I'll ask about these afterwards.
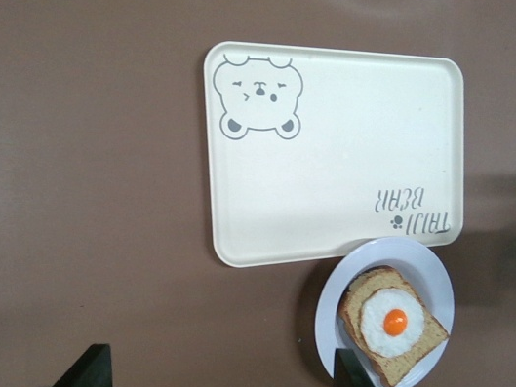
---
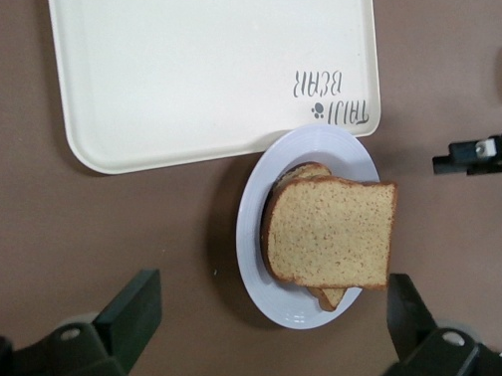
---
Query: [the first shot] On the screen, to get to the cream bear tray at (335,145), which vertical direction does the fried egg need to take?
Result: Up.
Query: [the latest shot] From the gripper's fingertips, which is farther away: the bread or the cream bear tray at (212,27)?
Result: The cream bear tray.
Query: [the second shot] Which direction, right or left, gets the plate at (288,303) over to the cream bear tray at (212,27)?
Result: Left.
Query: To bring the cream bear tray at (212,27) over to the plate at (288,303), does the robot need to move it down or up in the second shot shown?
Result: Down.
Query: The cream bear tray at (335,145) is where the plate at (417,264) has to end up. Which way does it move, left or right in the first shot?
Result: Left.
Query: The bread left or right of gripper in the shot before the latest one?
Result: Right.
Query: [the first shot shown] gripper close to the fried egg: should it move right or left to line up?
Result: Right.
